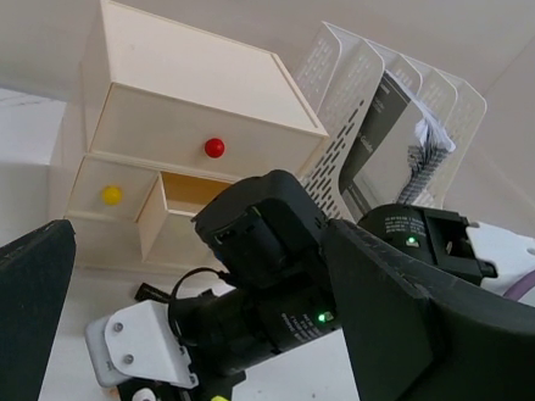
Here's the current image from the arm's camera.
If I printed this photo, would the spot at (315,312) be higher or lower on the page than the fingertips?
lower
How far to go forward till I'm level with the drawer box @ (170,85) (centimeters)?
24.6 centimeters
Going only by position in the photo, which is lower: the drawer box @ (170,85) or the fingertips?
the fingertips
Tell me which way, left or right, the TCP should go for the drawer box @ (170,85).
left
